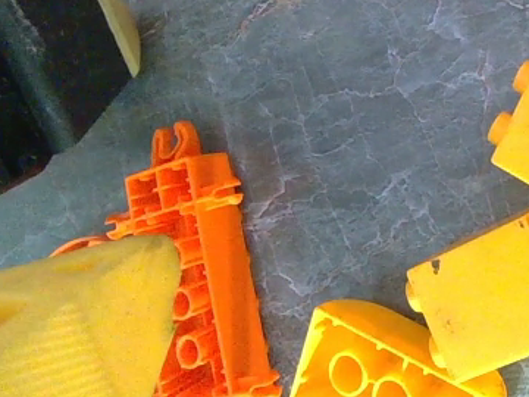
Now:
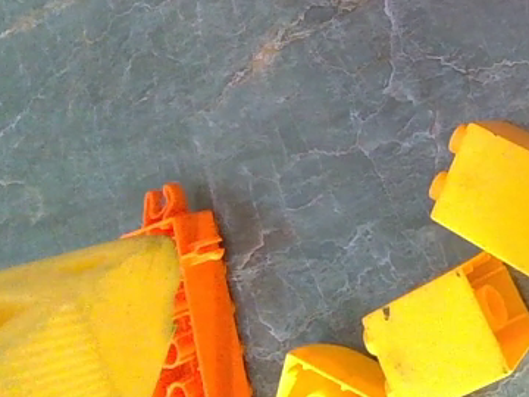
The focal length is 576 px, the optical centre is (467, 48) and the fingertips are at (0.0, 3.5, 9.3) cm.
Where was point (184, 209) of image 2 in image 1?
[198, 150]
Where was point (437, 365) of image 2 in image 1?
[493, 324]
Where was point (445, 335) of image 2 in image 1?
[504, 292]
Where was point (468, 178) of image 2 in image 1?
out of view
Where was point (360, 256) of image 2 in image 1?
[394, 207]
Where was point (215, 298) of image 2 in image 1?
[232, 246]
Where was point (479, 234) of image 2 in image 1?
out of view
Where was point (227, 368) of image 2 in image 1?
[244, 323]
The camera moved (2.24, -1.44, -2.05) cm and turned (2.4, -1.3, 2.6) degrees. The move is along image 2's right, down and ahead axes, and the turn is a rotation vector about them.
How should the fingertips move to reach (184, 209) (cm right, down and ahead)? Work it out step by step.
In image 1: (198, 150)
Lens distortion: small
Without the rotation = (198, 150) rotated by (-2.4, 1.3, -2.6) degrees = (217, 186)
Disparity in x = 217 - 184 = 33 px
Pixels from centre = 217 - 467 = -250 px
Depth = (focal length * move right - pixels from centre * move ahead) / disparity = (576 * 2.24 - (-250) * (-2.05)) / 33 = (1290.24 - 512.5) / 33 = 777.74 / 33 = 23.6 cm
Right of the camera = (x - centre x) * depth / focal length = (184 - 467) * 23.6 / 576 = -11.6 cm
Down from the camera = (y - centre y) * depth / focal length = (209 - 48) * 23.6 / 576 = 6.6 cm
From the fingertips = (right, down, depth) - fingertips = (-11.6, 6.6, 23.6) - (0.0, 3.5, 9.3) = (-11.6, 3.1, 14.3) cm
Between the fingers? no
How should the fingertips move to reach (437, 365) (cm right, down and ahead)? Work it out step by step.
In image 1: (493, 324)
Lens distortion: small
Without the rotation = (493, 324) rotated by (-2.4, 1.3, -2.6) degrees = (520, 353)
Disparity in x = 520 - 437 = 83 px
Pixels from centre = 520 - 467 = 53 px
Depth = (focal length * move right - pixels from centre * move ahead) / disparity = (576 * 2.24 - 53 * (-2.05)) / 83 = (1290.24 - (-108.65)) / 83 = 1398.89 / 83 = 16.9 cm
Right of the camera = (x - centre x) * depth / focal length = (437 - 467) * 16.9 / 576 = -0.9 cm
Down from the camera = (y - centre y) * depth / focal length = (365 - 48) * 16.9 / 576 = 9.3 cm
From the fingertips = (right, down, depth) - fingertips = (-0.9, 9.3, 16.9) - (0.0, 3.5, 9.3) = (-0.9, 5.8, 7.6) cm
Between the fingers? no
